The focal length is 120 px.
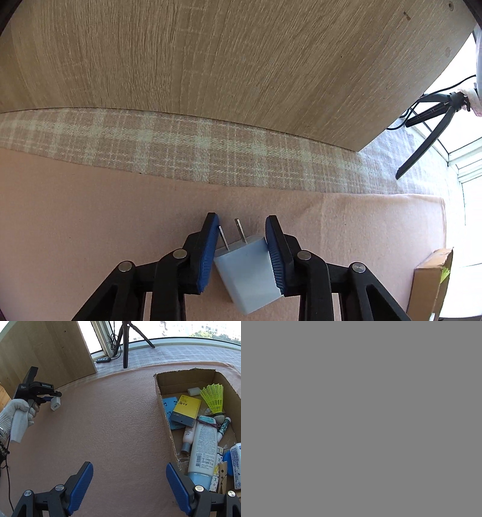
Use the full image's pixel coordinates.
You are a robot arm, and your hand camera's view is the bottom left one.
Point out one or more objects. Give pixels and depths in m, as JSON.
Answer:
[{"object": "yellow plastic shuttlecock", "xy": [213, 398], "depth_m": 0.192}, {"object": "white lotion tube", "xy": [204, 444], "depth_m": 0.159}]

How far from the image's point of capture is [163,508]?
152 millimetres

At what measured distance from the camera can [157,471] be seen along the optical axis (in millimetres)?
193

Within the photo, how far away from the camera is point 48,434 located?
0.33 metres

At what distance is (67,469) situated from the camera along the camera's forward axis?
0.809 ft

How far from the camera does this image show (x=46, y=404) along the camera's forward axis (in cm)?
44.0

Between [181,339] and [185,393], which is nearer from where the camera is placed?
[185,393]

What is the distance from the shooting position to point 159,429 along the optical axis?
0.779ft

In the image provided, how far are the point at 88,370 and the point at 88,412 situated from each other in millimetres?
204

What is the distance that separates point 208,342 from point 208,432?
557mm

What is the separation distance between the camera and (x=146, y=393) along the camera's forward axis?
0.30 metres

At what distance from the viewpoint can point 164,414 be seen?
0.18 meters

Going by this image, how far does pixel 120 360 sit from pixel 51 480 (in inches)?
18.32

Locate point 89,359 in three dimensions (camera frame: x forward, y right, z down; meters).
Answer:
(0.399, -0.115, -0.222)

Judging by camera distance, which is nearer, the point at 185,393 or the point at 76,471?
the point at 76,471

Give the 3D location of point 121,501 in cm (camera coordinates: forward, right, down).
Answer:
(17.9, -0.1, 14.6)

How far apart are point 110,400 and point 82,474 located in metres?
0.25

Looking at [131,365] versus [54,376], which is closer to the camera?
[131,365]
